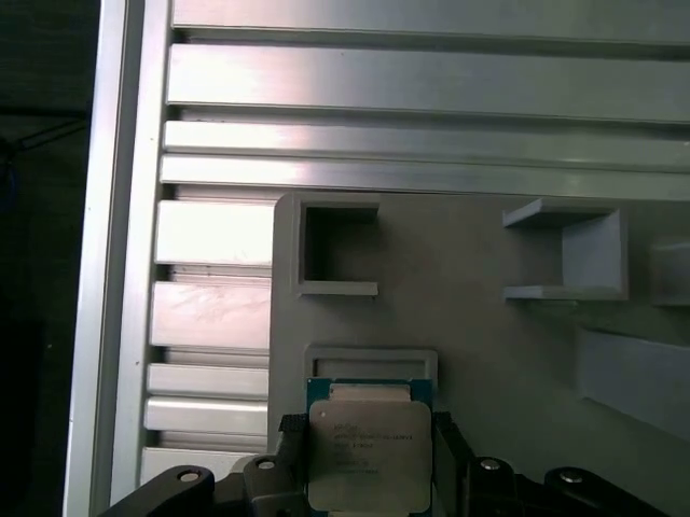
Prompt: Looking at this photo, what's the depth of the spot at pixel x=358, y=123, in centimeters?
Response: The depth is 21.1 cm.

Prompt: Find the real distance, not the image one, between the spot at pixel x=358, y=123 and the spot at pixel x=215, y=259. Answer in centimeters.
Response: Best guess: 9.7 cm.

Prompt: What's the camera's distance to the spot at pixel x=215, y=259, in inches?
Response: About 8.2 in.

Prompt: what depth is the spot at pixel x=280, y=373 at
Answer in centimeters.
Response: Depth: 19.5 cm.

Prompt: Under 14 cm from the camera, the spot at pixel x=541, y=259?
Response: no

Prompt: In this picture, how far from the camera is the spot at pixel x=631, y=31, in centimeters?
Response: The spot at pixel x=631, y=31 sits about 21.0 cm away.

